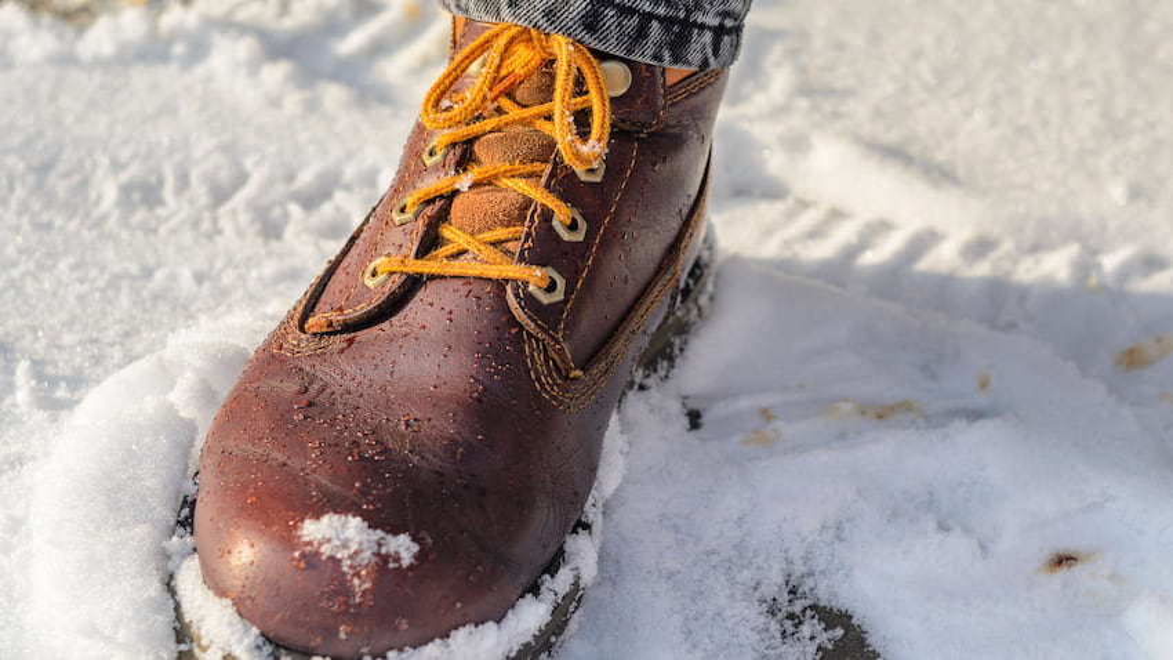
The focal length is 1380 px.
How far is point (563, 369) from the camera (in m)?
0.433
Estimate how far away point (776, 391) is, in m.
0.542
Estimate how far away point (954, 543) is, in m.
0.476
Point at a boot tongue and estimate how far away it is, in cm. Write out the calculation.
Pixel: (505, 152)
Opposite edges: (474, 234), (549, 71)
Size in the image = sqrt((549 - 474)**2 + (234 - 71)**2) = 179 px
Actual size ~ 5.8 cm
Depth = focal length * actual size / size in the image = 1380 * 5.8 / 179 = 44.7 cm
